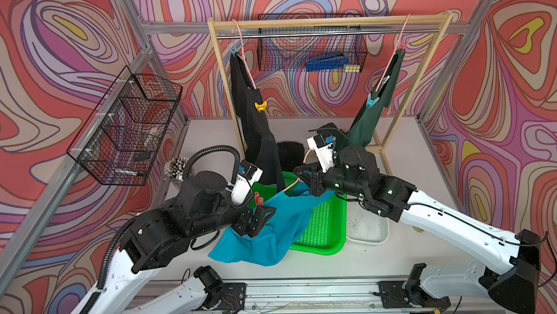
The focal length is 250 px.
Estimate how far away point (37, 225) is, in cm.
52.3
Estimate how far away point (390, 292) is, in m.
0.752
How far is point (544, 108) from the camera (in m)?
0.658
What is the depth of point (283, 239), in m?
0.765
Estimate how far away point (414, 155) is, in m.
1.092
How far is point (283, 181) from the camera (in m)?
0.747
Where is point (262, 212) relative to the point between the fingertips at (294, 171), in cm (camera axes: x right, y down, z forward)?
-6.6, 6.4, -16.9
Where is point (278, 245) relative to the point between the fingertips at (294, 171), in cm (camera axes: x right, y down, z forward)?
-4.6, 22.9, 6.6
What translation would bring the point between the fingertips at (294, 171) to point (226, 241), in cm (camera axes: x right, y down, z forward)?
-16.4, 16.1, -7.9
